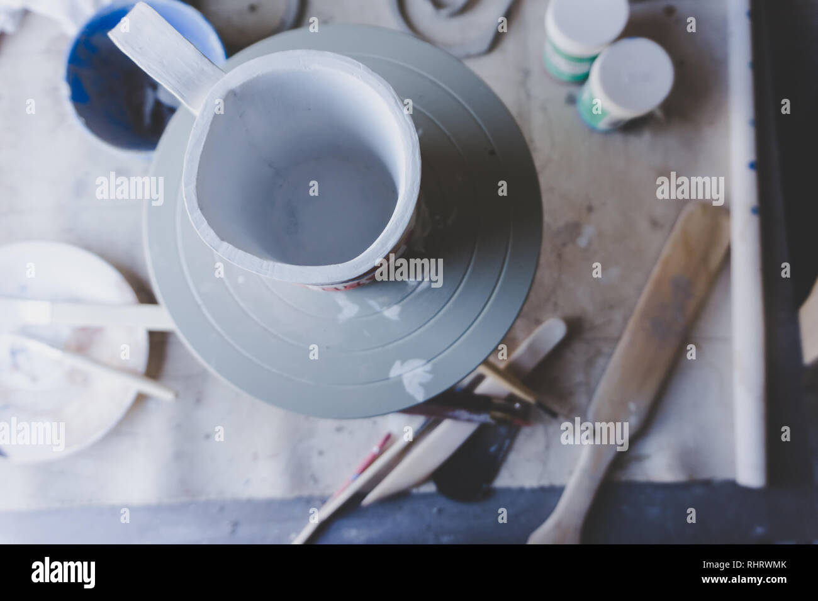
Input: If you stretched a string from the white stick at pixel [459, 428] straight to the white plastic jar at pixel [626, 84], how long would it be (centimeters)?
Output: around 24.9 centimeters
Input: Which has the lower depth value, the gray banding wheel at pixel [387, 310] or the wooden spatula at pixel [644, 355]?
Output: the gray banding wheel
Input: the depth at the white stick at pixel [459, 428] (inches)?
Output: around 17.0 inches
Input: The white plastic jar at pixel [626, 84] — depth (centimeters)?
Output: around 41.3 centimeters
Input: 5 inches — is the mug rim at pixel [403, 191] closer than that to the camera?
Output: no
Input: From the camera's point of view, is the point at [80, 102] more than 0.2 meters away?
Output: yes
